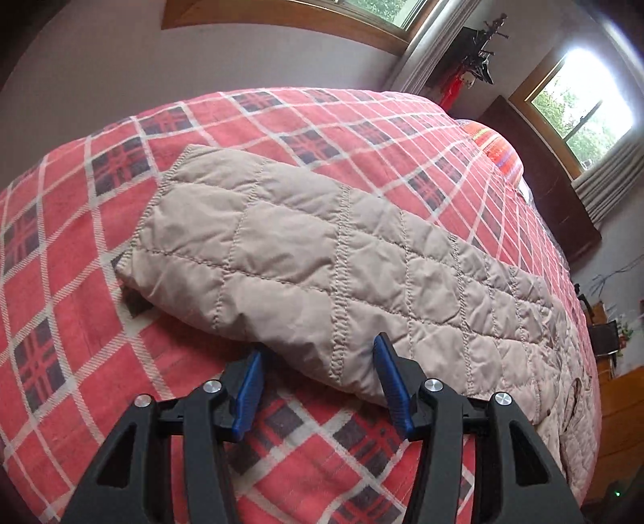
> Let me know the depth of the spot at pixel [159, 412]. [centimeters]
Roughly 6.2 centimeters.
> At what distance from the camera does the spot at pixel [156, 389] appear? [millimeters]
Roughly 90 millimeters.
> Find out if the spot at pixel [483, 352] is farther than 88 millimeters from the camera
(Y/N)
Y.
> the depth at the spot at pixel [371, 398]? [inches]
Roughly 4.6 inches.
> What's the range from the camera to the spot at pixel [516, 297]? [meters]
Roughly 0.192 meters.
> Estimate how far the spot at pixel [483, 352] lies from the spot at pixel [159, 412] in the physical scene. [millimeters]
Roughly 194 millimeters.
